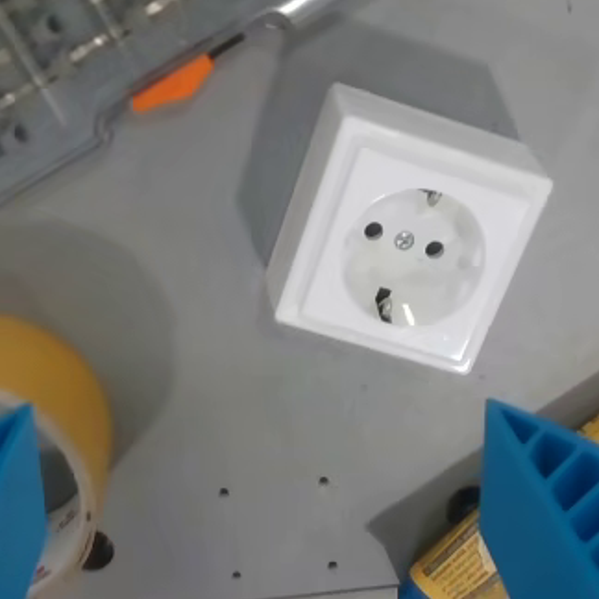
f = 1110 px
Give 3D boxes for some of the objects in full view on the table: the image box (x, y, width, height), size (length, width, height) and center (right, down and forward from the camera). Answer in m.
1. white power socket: [268, 85, 285, 288], [0.063, 0.062, 0.050], [0.028, -0.023, 0.337] m

